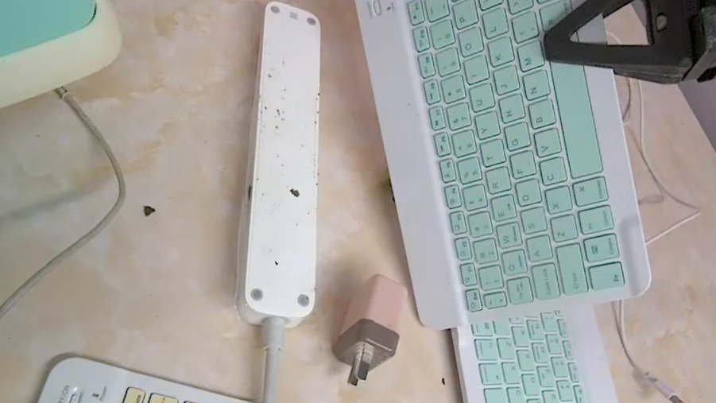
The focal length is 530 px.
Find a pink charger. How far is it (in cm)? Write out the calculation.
Position in the image: (369, 325)
Endpoints: (350, 384), (390, 278)
Size in pixels = √((390 − 350)² + (384 − 278)²) = 113 px
True size ≈ 6.5 cm
Distance from the camera = focal length × true size ÷ size in pixels = 530 × 6.5 ÷ 113 = 30.5 cm
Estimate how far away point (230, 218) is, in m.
0.34
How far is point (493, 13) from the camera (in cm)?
33.8
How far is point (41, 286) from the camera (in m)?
0.28
